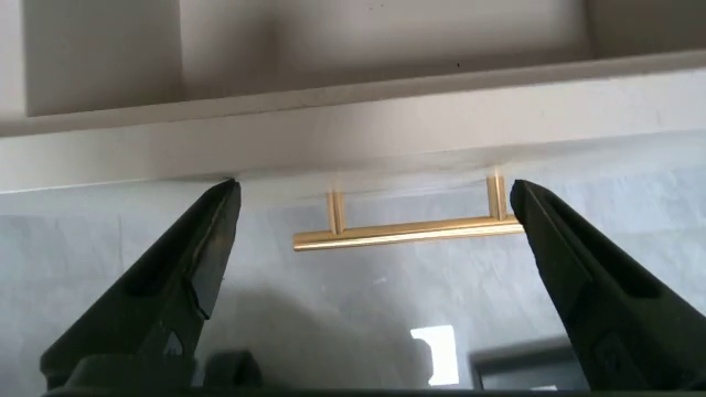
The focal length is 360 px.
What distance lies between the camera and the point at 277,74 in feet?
0.993

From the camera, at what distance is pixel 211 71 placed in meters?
0.296

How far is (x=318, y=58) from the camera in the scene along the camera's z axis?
30.3cm

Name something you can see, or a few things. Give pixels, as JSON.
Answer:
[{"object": "gold handle", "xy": [408, 231]}]
